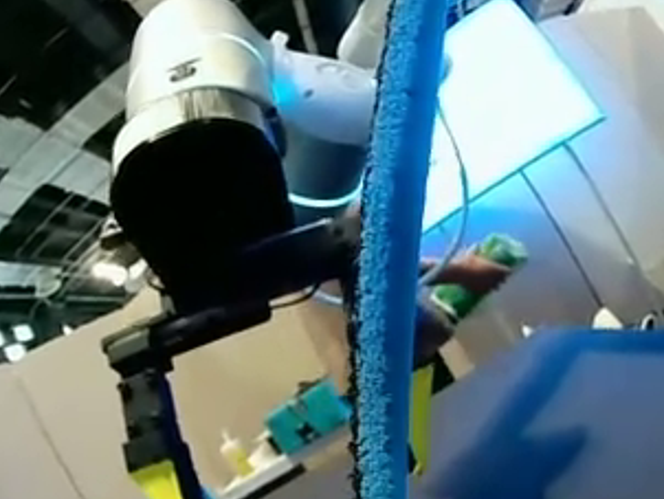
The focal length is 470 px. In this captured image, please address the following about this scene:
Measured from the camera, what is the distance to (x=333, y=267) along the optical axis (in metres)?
0.197

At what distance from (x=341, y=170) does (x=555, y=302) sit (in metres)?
1.898

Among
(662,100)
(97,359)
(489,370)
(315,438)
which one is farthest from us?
(97,359)

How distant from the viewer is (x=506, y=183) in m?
2.051

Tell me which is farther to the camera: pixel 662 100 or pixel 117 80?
pixel 117 80

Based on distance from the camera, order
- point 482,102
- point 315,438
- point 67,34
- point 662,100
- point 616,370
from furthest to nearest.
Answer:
point 67,34 → point 662,100 → point 482,102 → point 315,438 → point 616,370

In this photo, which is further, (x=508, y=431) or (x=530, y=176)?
(x=530, y=176)

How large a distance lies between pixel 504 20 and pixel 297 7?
4158 millimetres

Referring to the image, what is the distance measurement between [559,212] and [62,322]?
21.548ft

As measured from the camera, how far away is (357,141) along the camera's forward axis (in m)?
0.344

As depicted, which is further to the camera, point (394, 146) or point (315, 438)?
point (315, 438)

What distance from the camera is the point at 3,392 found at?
6.412 ft

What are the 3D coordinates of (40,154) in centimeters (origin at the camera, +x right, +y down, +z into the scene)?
(-344.0, -134.5, 470.8)

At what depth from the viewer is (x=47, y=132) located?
457.2cm

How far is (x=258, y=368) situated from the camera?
2.472 meters

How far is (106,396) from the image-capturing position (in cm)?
237.7

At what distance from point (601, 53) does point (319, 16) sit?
3842 millimetres

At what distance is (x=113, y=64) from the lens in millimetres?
4497

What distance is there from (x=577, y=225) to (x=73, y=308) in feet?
21.161

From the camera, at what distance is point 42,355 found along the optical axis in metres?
2.236

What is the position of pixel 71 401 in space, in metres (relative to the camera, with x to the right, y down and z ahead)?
(-1.489, 0.738, 2.221)

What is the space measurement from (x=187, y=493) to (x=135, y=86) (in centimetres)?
23.4

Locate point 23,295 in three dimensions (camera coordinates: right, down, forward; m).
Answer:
(-4.785, 0.361, 6.054)
